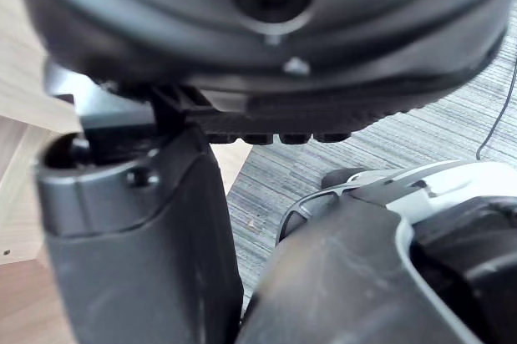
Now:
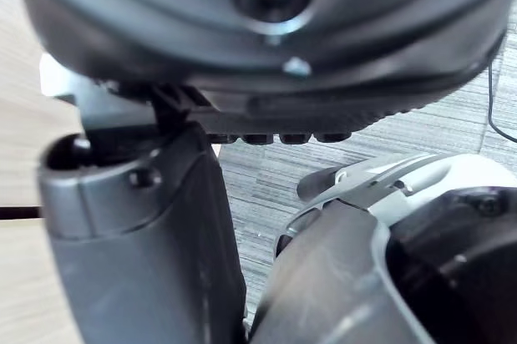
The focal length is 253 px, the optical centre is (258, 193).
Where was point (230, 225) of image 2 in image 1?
on the gripper
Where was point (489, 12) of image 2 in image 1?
on the gripper
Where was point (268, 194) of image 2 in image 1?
[300, 189]
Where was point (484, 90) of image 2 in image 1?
out of view
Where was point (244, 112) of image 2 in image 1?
on the gripper
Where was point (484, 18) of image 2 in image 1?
on the gripper
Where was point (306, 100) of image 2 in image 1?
on the gripper
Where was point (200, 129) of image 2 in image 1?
on the gripper
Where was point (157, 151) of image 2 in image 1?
on the gripper
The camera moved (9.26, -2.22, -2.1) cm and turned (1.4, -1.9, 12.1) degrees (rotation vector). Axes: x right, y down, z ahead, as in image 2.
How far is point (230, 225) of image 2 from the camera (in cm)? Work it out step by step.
In image 1: it moves with the camera, so can't triangulate
Depth ≈ 7.2 cm
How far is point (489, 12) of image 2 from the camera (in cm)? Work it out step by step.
In image 1: it moves with the camera, so can't triangulate
Depth ≈ 4.8 cm
